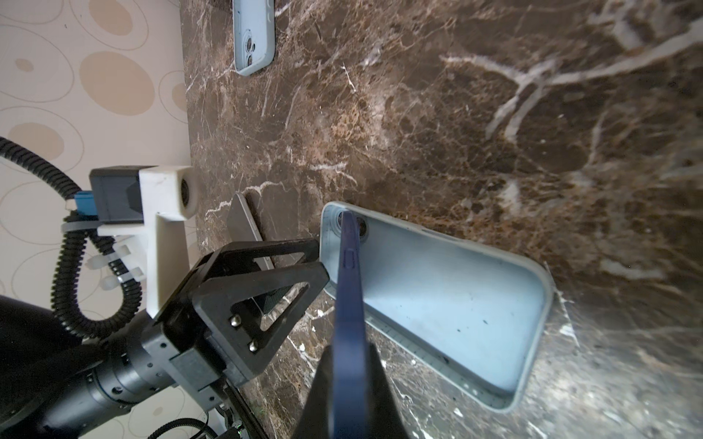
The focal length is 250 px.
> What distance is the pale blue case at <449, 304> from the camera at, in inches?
The depth is 5.4 in.
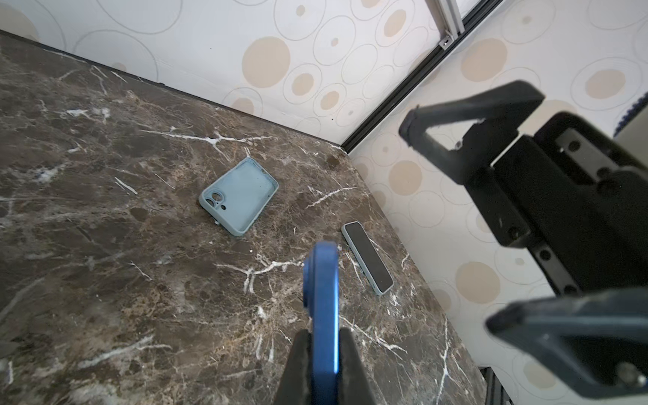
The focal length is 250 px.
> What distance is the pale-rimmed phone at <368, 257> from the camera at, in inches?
The depth is 20.9 in.
